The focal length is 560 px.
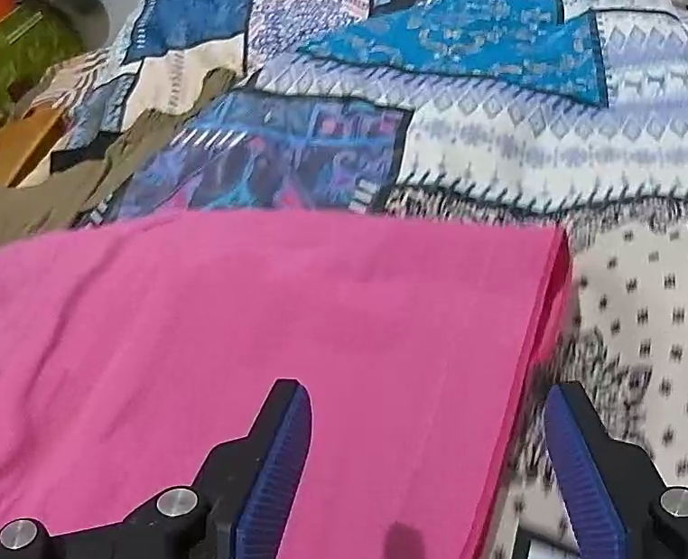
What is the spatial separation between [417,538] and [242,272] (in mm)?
146

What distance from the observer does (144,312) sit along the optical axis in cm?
25.3

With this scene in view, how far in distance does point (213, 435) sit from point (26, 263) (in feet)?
0.637

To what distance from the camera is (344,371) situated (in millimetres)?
214

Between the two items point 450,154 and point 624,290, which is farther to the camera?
point 450,154

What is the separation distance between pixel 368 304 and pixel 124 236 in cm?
14.9

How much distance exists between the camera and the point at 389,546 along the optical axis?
16.6 cm

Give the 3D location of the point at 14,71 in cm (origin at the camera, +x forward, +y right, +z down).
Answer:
(140.6, -102.8, -60.7)

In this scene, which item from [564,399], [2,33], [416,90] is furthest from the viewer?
[2,33]

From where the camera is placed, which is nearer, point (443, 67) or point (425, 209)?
point (425, 209)

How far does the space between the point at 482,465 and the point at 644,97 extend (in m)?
0.328

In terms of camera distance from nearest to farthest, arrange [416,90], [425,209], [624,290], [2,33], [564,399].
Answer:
[564,399] < [624,290] < [425,209] < [416,90] < [2,33]

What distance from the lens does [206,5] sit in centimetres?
73.2

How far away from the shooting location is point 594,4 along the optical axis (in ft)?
1.406

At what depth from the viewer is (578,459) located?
89 millimetres

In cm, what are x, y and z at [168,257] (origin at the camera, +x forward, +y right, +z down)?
(27.9, -9.1, -1.1)

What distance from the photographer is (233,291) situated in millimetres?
253

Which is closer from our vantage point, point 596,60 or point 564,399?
point 564,399

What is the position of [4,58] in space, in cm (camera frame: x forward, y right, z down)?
(136.5, -105.0, -64.0)

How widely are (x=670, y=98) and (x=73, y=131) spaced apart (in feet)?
2.306

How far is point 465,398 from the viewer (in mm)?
199

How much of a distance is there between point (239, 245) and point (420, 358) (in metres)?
0.112

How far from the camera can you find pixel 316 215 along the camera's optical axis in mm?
282
